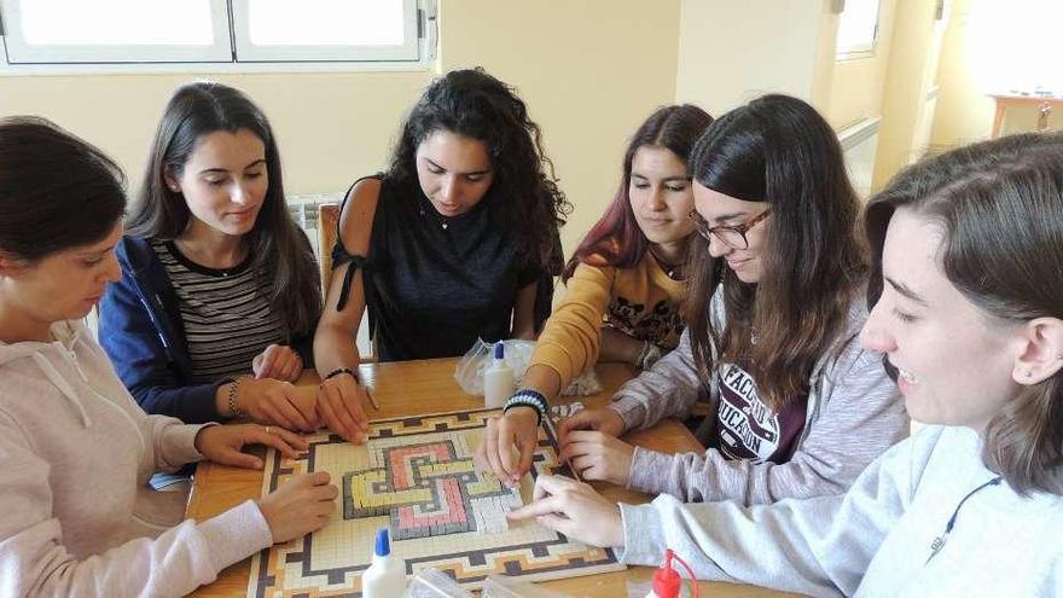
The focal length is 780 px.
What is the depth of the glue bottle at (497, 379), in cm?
134.0
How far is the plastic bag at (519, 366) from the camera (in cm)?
148.3
